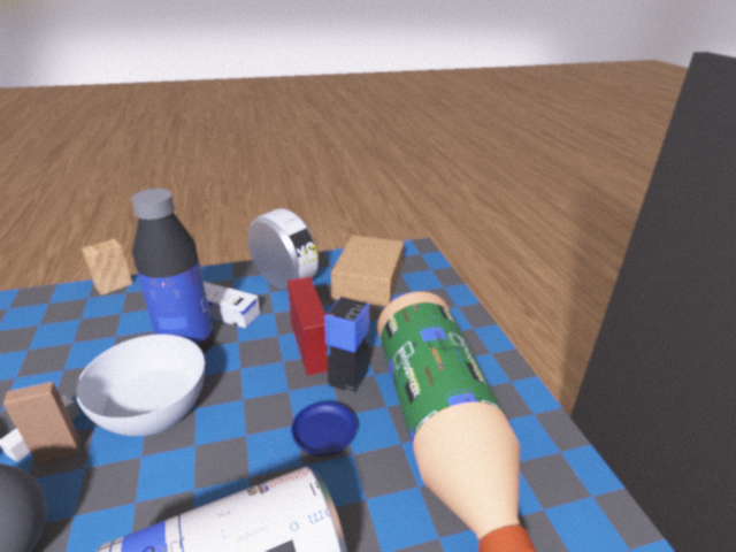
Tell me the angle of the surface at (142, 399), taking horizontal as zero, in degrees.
0
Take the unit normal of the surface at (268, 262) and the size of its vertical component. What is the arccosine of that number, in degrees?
90
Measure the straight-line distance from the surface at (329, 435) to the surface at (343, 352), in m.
0.06
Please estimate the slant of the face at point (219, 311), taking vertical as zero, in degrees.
0
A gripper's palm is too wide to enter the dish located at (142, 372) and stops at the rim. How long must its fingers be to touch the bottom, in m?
0.03
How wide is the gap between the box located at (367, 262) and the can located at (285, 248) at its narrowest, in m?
0.02
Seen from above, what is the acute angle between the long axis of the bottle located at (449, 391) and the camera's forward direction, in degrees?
10
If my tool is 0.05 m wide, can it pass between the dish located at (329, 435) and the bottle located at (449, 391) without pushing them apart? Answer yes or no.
No
